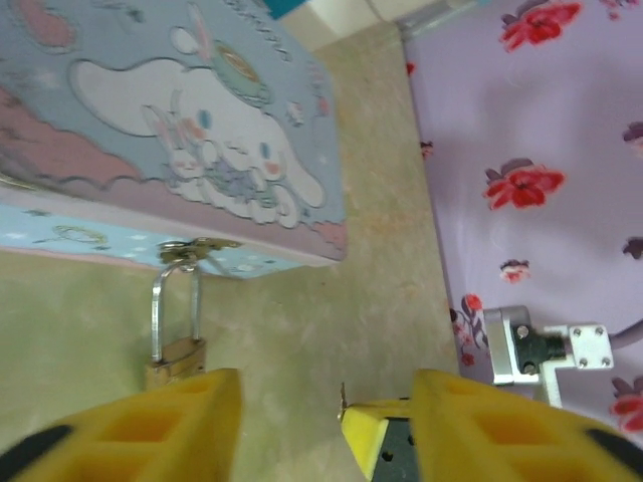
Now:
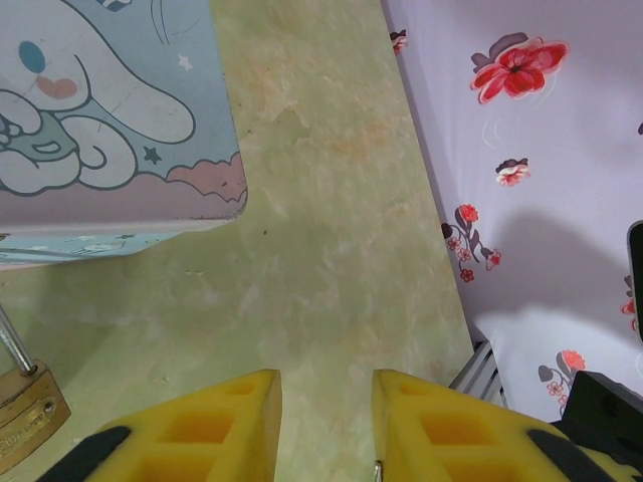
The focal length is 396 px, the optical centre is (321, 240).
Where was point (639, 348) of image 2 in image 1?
hidden
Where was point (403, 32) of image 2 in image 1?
[430, 143]
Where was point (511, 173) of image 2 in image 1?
[514, 271]
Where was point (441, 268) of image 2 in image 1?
[447, 346]
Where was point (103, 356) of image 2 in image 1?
[219, 349]
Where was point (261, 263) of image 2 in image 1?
[318, 307]
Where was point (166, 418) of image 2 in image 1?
on the gripper
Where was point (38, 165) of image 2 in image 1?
[263, 209]
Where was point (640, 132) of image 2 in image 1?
[626, 251]
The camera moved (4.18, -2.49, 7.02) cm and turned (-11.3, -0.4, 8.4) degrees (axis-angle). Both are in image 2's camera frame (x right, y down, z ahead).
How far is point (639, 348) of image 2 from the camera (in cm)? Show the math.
Same point in image 1: hidden, so can't triangulate
Estimated depth ~ 49.6 cm
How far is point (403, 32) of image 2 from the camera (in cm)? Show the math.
Same point in image 1: (430, 143)
Lens distortion: small
With the camera's turn undone = (430, 143) rotated by (11.3, 0.4, -8.4) degrees = (419, 38)
Parallax in x = 419 - 403 = 16 px
Pixels from centre = 419 - 321 = 98 px
Depth = (focal length * move right - pixels from centre * move ahead) / parallax = (396 * 4.18 - 98 * 7.02) / 16 = (1655.28 - 687.96) / 16 = 967.32 / 16 = 60.5 cm
